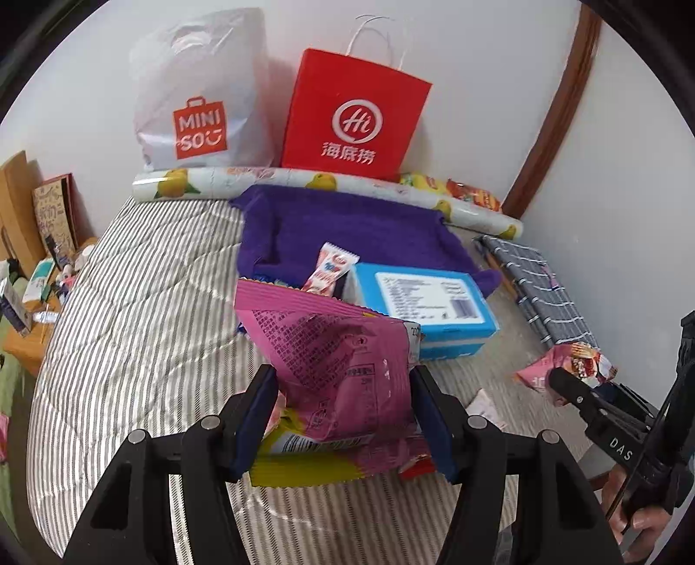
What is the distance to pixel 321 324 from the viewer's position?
10.3 centimetres

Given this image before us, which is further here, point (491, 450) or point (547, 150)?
point (547, 150)

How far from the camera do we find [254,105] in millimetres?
311

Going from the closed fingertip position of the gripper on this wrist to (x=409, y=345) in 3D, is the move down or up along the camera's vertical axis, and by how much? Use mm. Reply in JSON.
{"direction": "up", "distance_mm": 18}

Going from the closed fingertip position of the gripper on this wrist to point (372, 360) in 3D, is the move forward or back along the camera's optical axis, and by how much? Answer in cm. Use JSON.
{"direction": "back", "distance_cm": 3.5}

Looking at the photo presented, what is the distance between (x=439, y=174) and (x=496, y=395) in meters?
0.569

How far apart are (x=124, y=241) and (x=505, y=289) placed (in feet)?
2.088

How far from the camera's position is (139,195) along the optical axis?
321mm

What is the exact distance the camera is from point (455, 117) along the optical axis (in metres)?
0.487

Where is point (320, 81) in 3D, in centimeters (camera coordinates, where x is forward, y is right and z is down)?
(31.3, -3.5, -34.6)

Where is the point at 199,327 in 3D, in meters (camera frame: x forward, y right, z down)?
(0.235, -0.141, 0.026)

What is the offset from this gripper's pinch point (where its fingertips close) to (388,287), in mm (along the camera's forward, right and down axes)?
(119, 43, -48)

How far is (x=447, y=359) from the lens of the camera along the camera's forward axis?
28.4cm

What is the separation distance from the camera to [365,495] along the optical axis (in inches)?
6.73

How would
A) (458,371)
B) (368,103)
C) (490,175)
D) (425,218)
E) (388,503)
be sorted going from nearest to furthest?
1. (388,503)
2. (458,371)
3. (368,103)
4. (425,218)
5. (490,175)

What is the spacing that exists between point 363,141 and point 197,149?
28.4cm

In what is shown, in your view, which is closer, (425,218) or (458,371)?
(458,371)

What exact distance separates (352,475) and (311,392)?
4.2 centimetres

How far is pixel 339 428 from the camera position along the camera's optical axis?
9.1 centimetres

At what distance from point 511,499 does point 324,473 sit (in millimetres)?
244

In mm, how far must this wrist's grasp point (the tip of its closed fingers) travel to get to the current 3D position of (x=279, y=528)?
138

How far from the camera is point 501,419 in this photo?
0.243m

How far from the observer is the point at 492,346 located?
32.0 centimetres

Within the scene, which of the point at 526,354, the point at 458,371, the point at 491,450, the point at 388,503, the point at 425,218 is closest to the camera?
the point at 491,450

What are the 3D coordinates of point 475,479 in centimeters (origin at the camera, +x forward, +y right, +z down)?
(4.9, 3.3, 4.4)

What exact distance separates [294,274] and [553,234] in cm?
75.3

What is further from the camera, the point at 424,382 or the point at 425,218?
the point at 425,218
